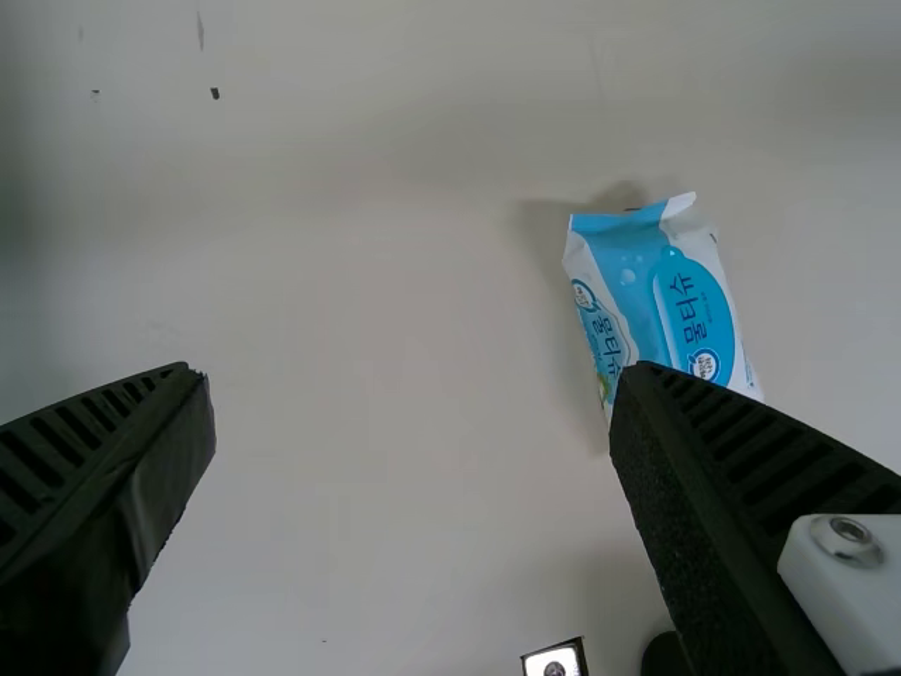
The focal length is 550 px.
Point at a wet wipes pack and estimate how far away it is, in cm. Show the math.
Pixel: (645, 273)
Edge pixels: (584, 330), (728, 290)
Apparent size = √((728 − 584)² + (330 − 290)²) = 149 px
Real size ≈ 7.7 cm
Distance = focal length × real size ÷ apparent size = 550 × 7.7 ÷ 149 = 28.4 cm
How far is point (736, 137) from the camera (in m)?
0.363
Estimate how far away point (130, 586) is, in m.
0.081
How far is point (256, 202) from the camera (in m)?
0.292
